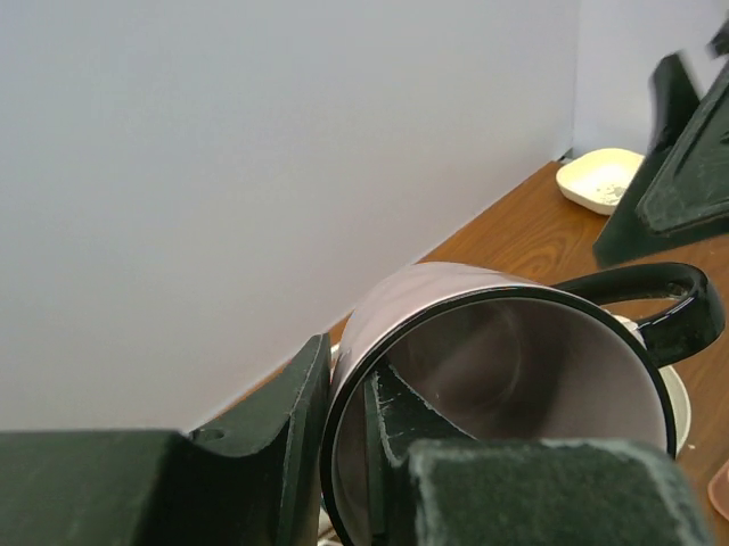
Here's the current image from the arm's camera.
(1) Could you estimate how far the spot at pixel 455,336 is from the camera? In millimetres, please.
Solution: About 171 mm from the camera.
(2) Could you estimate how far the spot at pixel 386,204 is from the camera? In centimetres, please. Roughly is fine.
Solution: Depth: 63 cm.
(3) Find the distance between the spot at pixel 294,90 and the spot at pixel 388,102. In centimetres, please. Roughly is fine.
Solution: Roughly 13 cm in a straight line.
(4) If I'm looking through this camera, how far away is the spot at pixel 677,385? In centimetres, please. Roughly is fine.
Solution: Close to 45 cm.
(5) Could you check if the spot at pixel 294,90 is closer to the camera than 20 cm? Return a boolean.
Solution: False
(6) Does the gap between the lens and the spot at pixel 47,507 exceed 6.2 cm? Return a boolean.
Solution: False
